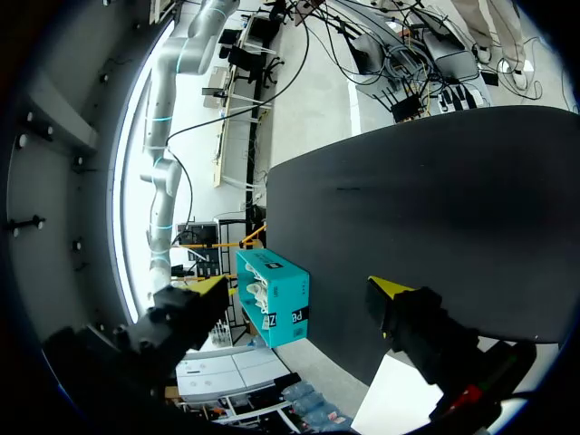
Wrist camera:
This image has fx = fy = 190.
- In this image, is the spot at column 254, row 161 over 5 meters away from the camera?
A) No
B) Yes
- A
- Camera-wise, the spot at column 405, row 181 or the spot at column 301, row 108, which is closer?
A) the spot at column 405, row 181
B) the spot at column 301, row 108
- A
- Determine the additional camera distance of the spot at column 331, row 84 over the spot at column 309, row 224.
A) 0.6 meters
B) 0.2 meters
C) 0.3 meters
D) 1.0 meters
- D
